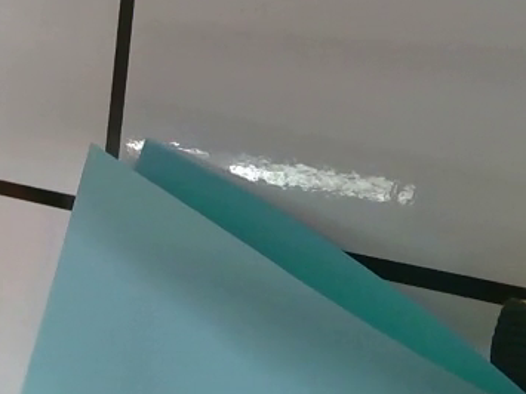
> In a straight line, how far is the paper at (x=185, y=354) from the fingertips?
1.6 inches
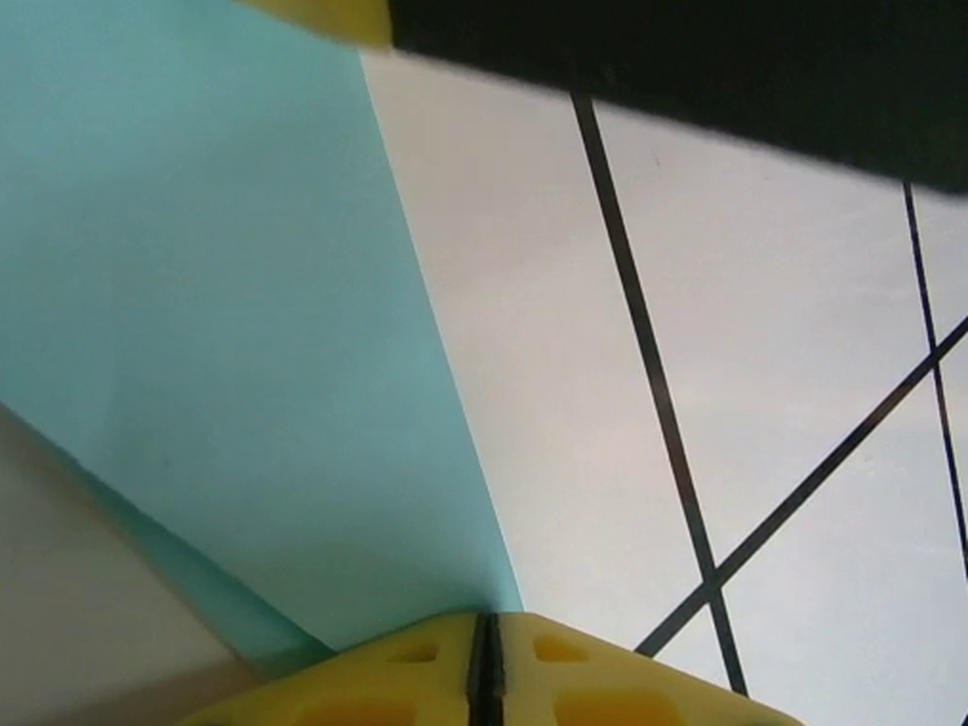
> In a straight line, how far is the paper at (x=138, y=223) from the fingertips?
2.5 inches
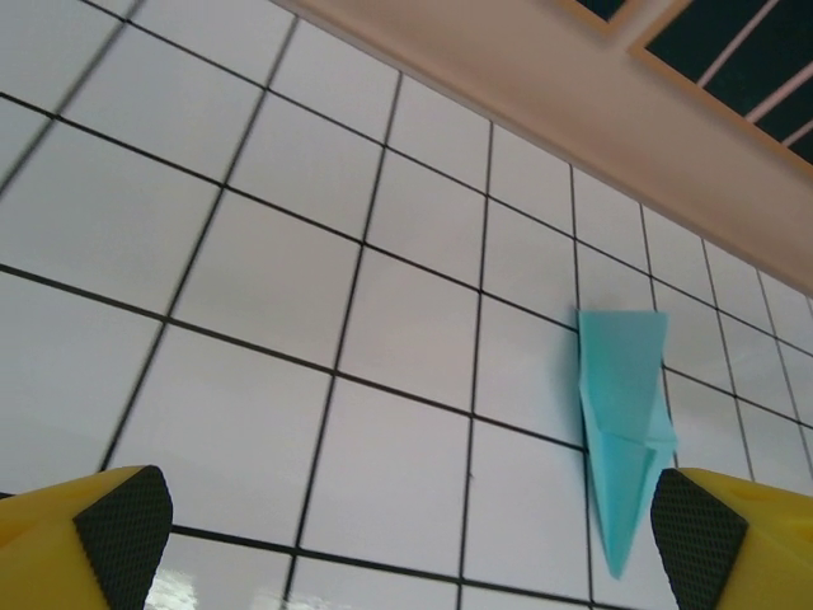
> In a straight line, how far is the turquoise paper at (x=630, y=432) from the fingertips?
12.8 inches
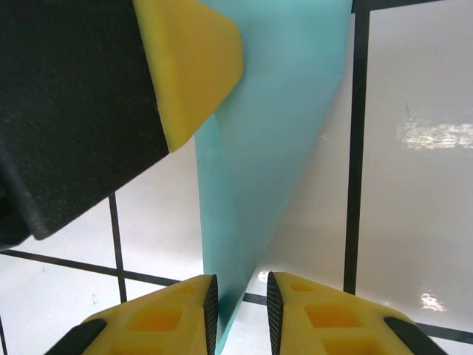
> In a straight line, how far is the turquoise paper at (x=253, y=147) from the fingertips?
1.8 inches
